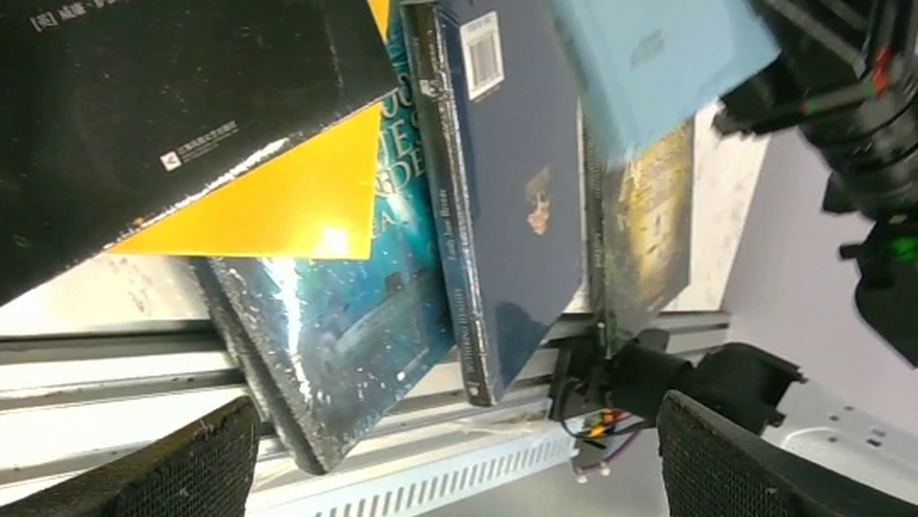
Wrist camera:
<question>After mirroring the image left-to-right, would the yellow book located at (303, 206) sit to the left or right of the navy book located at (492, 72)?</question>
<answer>right</answer>
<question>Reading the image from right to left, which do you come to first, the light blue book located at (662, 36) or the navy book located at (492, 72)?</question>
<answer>the light blue book</answer>
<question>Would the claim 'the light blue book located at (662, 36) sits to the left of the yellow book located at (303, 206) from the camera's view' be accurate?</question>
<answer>no</answer>
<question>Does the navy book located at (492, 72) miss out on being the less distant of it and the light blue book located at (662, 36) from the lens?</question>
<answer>yes</answer>
